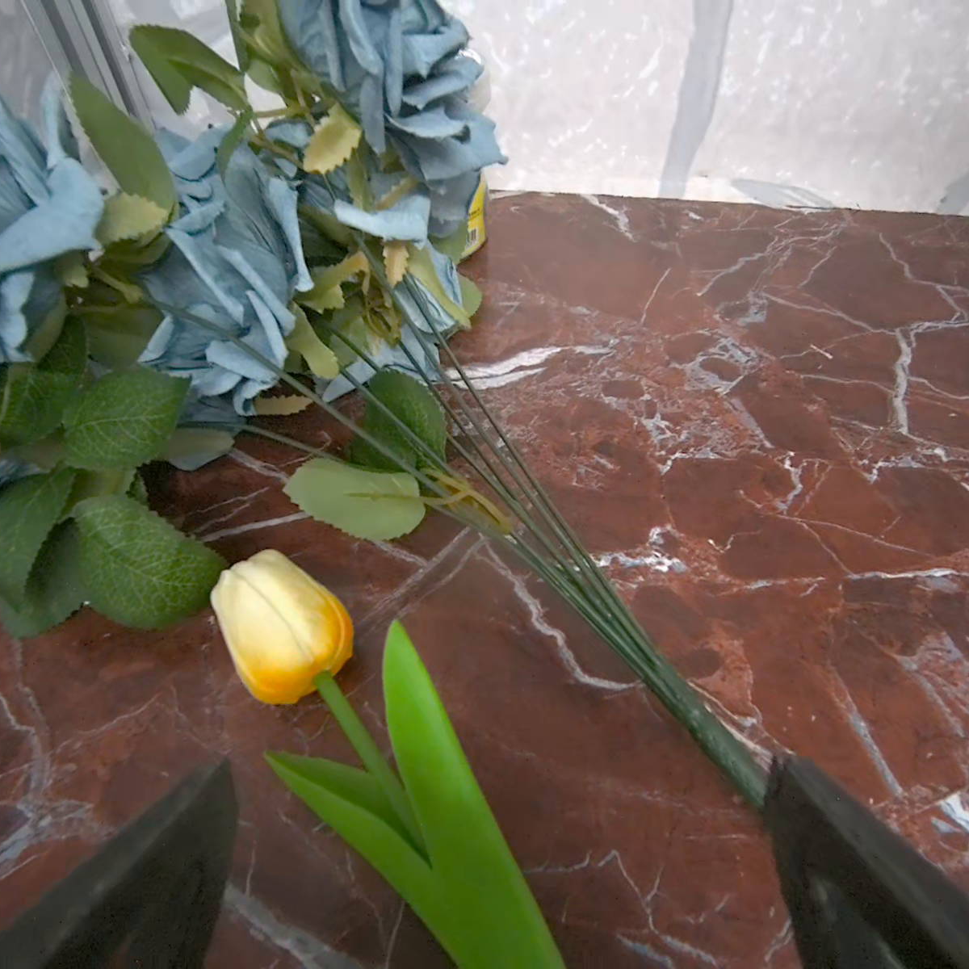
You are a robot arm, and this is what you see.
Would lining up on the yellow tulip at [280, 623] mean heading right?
Nope
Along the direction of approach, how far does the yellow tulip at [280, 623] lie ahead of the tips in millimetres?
~56mm
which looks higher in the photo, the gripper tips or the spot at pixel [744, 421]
The spot at pixel [744, 421]
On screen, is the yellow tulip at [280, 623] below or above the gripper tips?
Above
